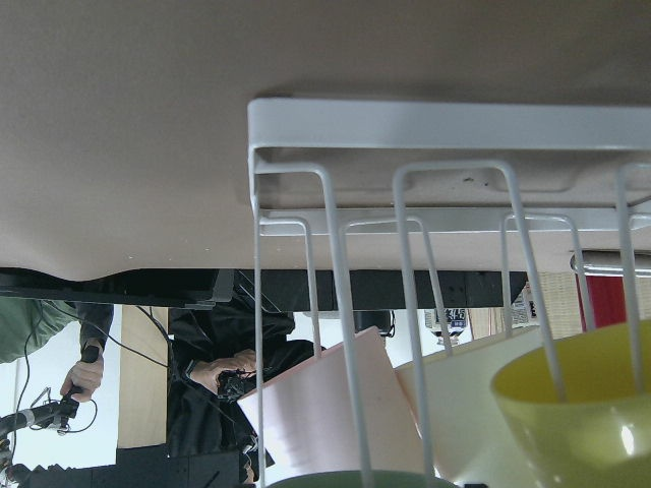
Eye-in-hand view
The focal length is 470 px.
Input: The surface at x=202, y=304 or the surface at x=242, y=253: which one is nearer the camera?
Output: The surface at x=242, y=253.
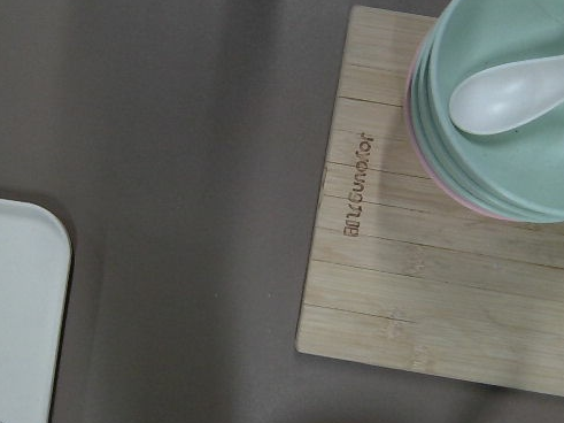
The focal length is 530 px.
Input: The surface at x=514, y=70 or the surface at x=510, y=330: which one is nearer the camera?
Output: The surface at x=514, y=70.
